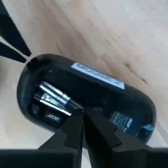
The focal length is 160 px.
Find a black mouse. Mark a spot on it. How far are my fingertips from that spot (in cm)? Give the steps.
Where the fingertips would meet: at (84, 114), depth ≈ 10.9 cm
Black mouse: at (109, 105), depth ≈ 11.0 cm
Forward = object depth - fingertip depth = 11.0 - 10.9 = 0.1 cm
Right of the fingertips ≈ 1.7 cm
Down from the fingertips ≈ -0.6 cm
Straight-line distance = sqrt(forward^2 + right^2 + down^2) = sqrt(0.1^2 + 1.7^2 + (-0.6)^2) = 1.8 cm
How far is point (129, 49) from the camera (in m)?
0.13
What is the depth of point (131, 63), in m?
0.13
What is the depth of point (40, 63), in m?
0.12
